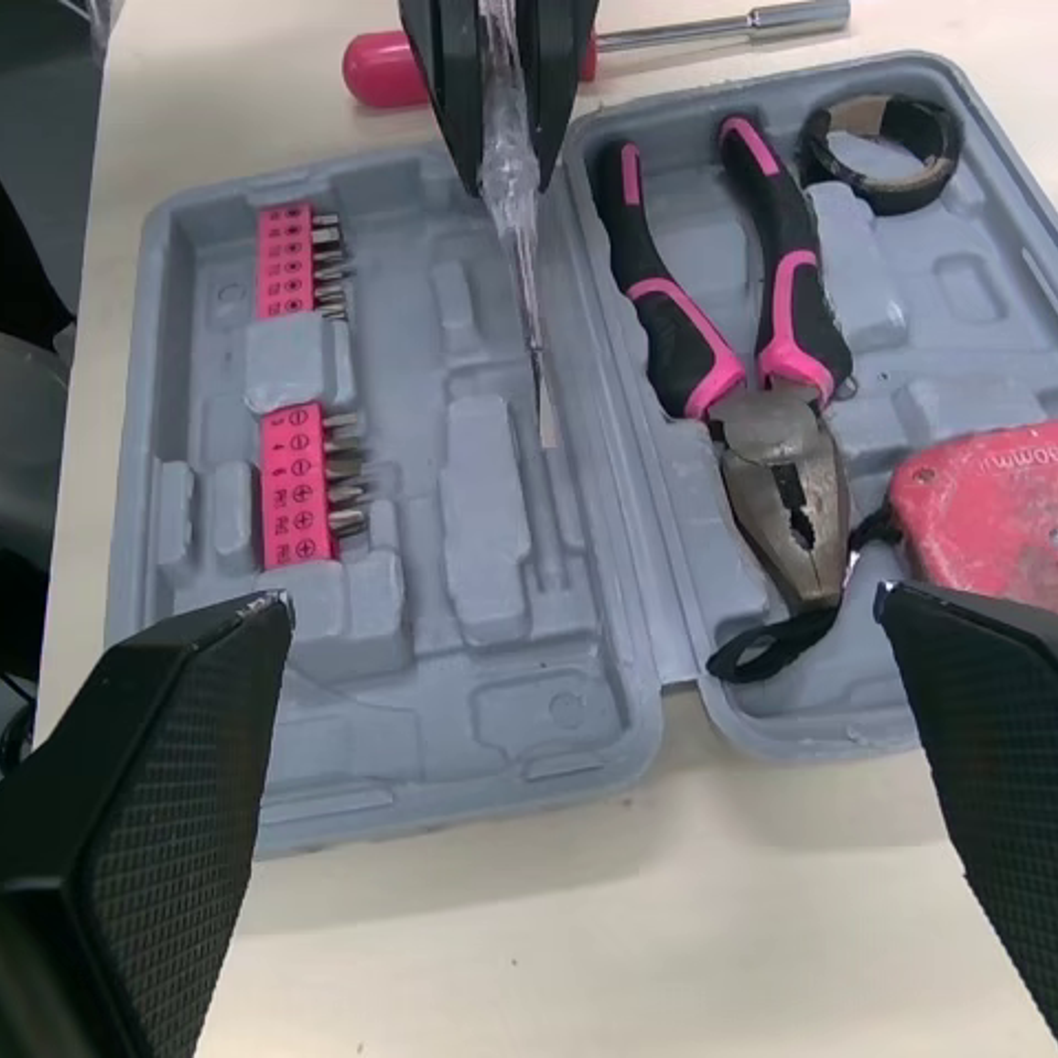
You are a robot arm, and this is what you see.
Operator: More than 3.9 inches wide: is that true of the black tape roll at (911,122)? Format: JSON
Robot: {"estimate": false}
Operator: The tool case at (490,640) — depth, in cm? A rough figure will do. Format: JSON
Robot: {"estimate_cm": 19}
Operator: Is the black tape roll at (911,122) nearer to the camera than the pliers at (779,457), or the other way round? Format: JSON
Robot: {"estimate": "pliers"}
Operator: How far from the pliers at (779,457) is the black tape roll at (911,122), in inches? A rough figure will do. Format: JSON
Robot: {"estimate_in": 5}
